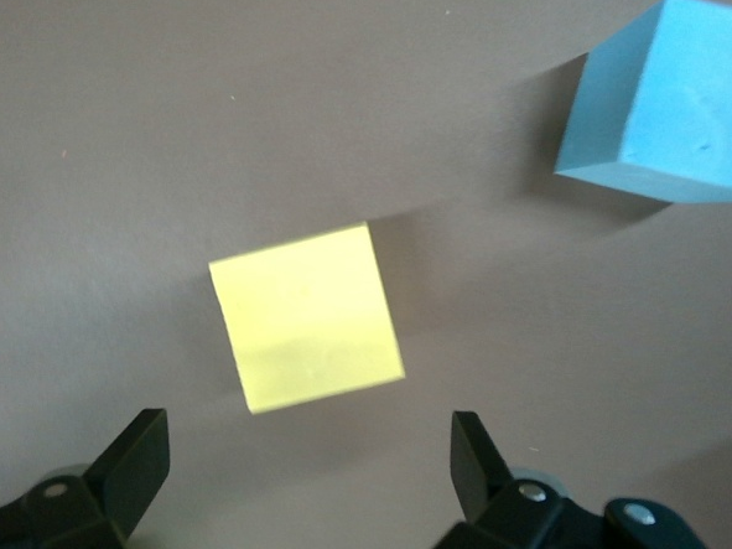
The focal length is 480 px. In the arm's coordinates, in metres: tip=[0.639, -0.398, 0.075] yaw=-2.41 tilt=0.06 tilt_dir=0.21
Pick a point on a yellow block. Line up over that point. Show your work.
Yellow block: at (304, 306)
Going straight down, the gripper lands at: (327, 369)
Offset right in the picture ≈ -0.002 m
Offset up in the picture ≈ 0.042 m
Picture right, in the arm's axes = (cos(yaw), sin(yaw)) = (cos(-2.41), sin(-2.41)) = (-0.744, -0.668)
Picture up, in the arm's axes = (-sin(yaw), cos(yaw)) = (0.668, -0.744)
Move = offset right · picture right + offset up · picture up = -0.002 · (-0.744, -0.668) + 0.042 · (0.668, -0.744) = (0.030, -0.030) m
Goal = tip + move = (0.639, -0.398) + (0.030, -0.030) = (0.669, -0.428) m
Distance to move = √(0.030² + (-0.030)²) = 0.042 m
Lined up to begin with (within 0.02 m)? 0.042 ≥ 0.02, so no
